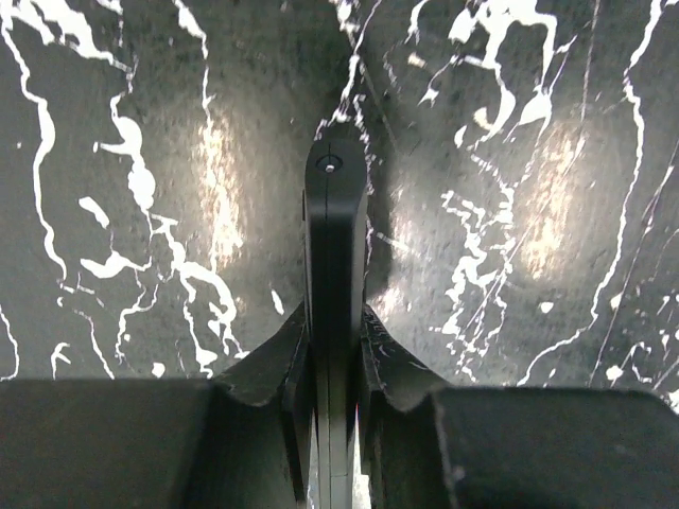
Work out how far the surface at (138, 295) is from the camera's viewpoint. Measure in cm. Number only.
15.2
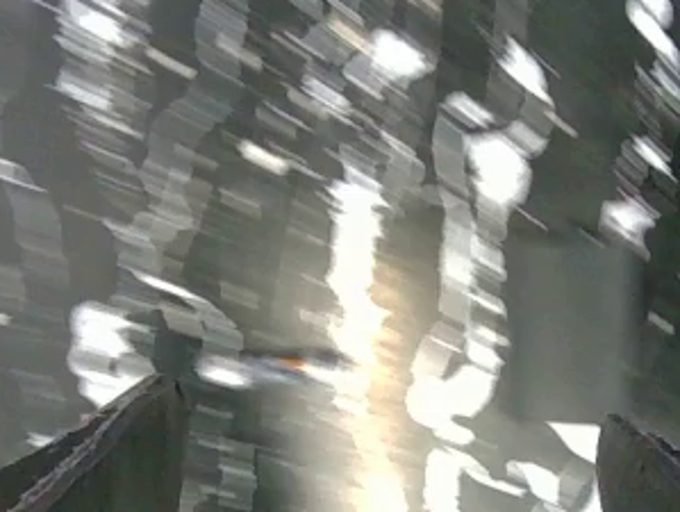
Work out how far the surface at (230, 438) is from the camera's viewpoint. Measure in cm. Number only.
31.8
